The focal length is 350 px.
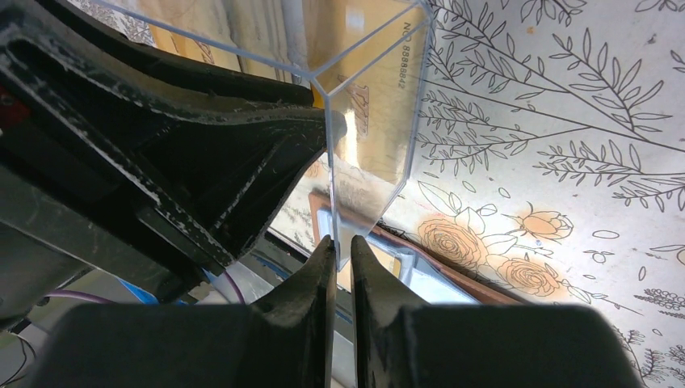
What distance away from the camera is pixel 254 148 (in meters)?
0.130

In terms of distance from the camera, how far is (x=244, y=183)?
0.129 m

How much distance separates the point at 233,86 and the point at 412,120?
77 millimetres

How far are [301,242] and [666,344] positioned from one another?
0.247 m

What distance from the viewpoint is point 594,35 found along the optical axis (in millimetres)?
97

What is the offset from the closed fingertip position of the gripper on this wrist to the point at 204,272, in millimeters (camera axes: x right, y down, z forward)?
(-51, 9, -23)

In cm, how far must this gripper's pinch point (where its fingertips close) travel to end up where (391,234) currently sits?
7.7

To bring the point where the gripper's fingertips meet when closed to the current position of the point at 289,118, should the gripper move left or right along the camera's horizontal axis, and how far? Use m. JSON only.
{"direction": "left", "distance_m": 0.021}

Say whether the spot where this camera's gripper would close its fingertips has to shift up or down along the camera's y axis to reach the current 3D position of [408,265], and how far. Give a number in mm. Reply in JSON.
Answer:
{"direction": "down", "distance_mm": 23}

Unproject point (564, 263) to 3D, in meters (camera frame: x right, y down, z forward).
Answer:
(0.098, 0.030, 0.155)

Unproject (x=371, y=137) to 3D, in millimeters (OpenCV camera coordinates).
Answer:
(12, -30, 170)

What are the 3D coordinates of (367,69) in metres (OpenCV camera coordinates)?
(0.009, -0.053, 0.145)

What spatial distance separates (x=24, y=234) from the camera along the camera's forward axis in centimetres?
8.6

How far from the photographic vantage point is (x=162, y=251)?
113mm

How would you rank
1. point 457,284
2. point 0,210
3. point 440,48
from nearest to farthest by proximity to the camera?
point 0,210, point 440,48, point 457,284

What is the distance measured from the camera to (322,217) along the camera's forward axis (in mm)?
241

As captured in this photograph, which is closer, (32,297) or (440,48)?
(32,297)

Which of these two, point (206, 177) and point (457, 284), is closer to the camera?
point (206, 177)

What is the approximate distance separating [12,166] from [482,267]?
19.2 cm

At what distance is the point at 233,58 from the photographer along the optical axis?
0.191 meters

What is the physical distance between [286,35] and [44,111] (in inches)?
4.29

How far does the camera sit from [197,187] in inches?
4.74

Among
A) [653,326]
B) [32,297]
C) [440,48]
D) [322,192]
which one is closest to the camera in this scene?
[32,297]

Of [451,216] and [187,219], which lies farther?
[451,216]

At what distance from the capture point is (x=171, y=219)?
103 mm

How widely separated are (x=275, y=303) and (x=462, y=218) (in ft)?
0.407

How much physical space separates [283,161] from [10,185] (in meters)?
0.085
